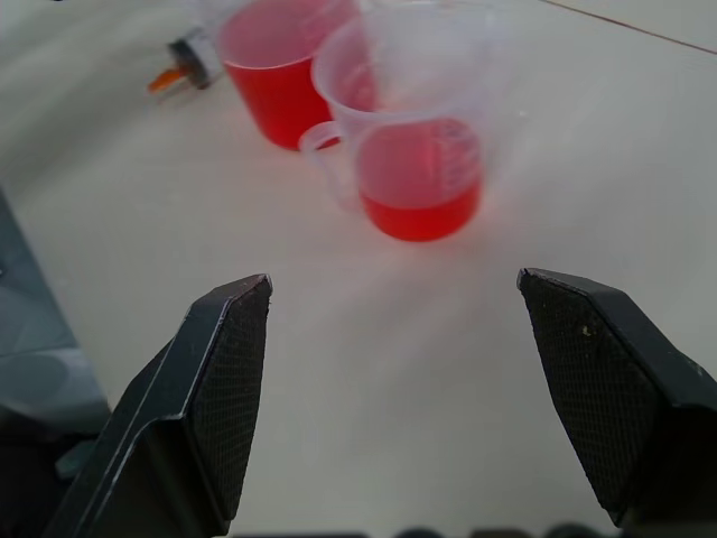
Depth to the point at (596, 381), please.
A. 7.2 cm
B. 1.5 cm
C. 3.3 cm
A
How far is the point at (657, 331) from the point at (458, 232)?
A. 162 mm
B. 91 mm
A
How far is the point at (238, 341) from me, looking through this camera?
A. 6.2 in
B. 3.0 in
B
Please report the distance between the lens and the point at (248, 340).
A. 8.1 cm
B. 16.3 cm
A
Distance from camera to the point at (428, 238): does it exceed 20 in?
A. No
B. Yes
A
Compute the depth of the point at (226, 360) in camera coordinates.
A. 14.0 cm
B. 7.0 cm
B
